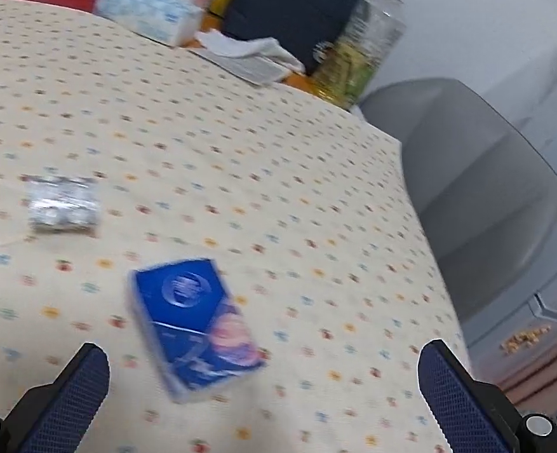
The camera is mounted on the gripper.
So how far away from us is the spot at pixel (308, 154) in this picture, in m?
0.439m

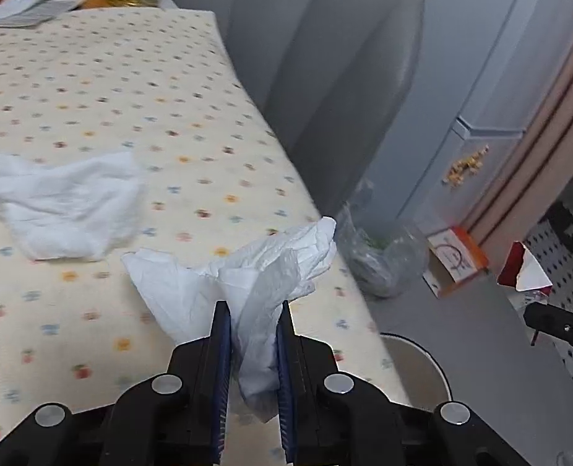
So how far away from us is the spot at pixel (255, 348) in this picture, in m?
0.112m

